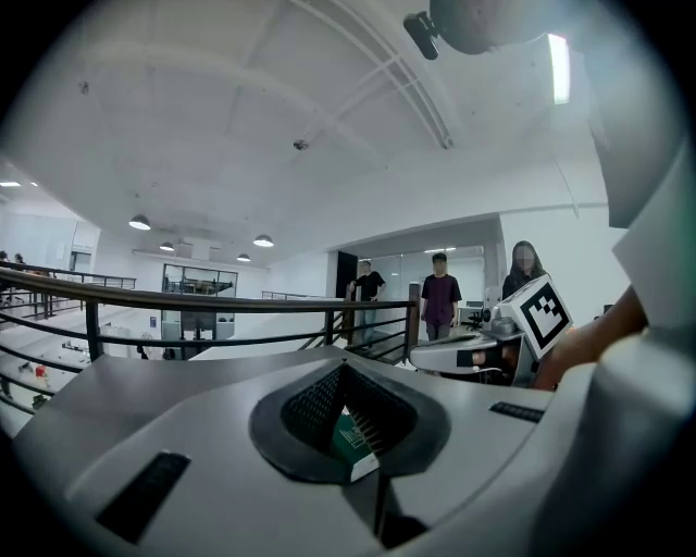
Depth to the point at (x=448, y=354), please. -> 0.16 m
What's the distance to the point at (x=348, y=136) from the camera position? -> 2.14 m
Estimate the true distance between the point at (x=348, y=136) and the point at (x=448, y=354). -> 3.08 m
Give me the depth of the point at (x=387, y=222). -> 2.76 m
The point at (x=319, y=277) is how far from the camera? -> 4.48 m
Need depth of the point at (x=468, y=232) from the camera. -> 2.46 m
